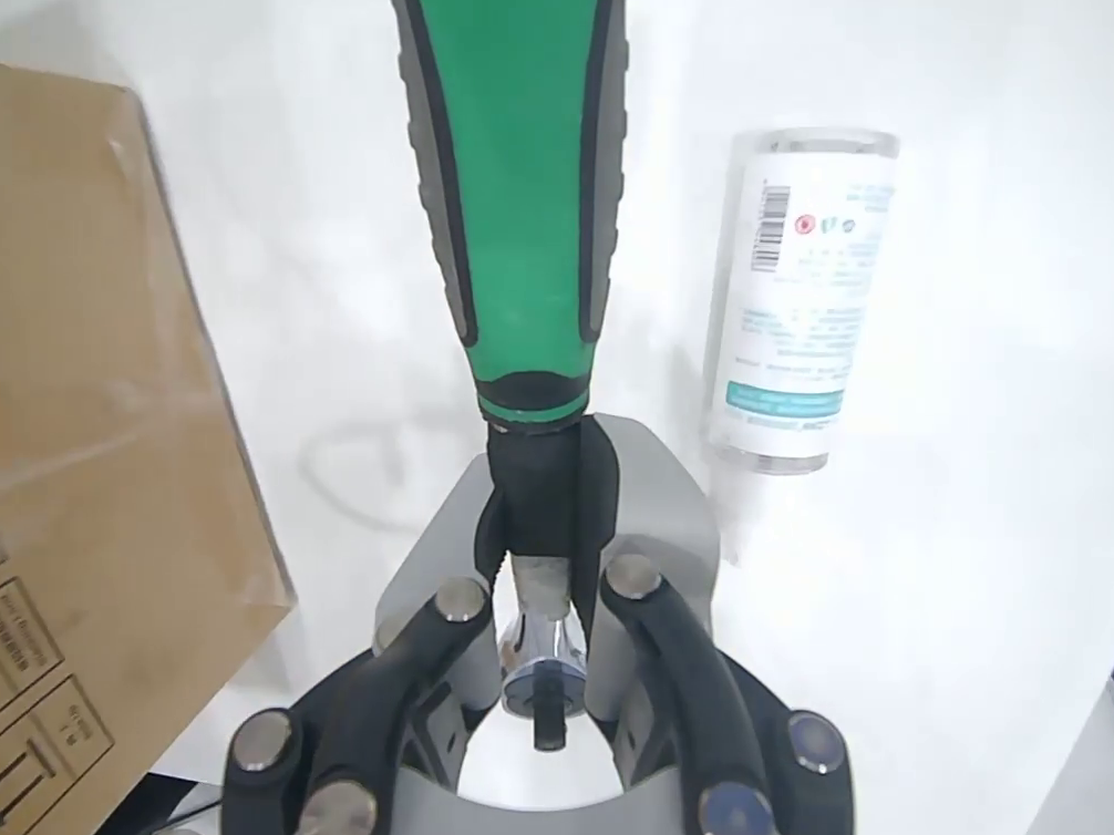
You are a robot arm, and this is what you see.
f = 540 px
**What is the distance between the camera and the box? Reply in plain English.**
Somewhere near 164 mm.

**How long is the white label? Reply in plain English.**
85 mm.

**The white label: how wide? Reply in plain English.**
Approximately 38 mm.

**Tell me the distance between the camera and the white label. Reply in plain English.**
145 mm or so.

